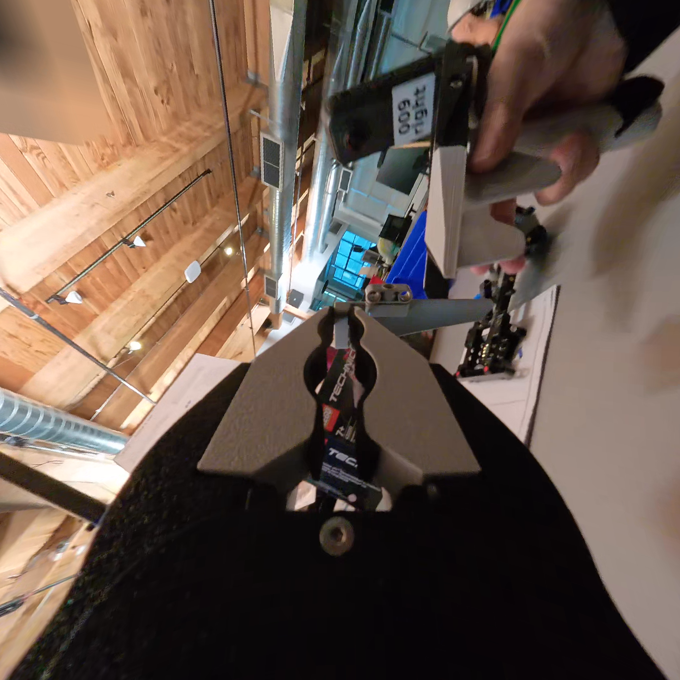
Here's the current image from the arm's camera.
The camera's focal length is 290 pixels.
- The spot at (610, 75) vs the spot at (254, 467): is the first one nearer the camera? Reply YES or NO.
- NO.
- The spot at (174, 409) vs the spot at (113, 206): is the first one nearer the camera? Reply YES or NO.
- YES.
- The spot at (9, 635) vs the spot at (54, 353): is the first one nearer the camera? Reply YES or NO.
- NO.
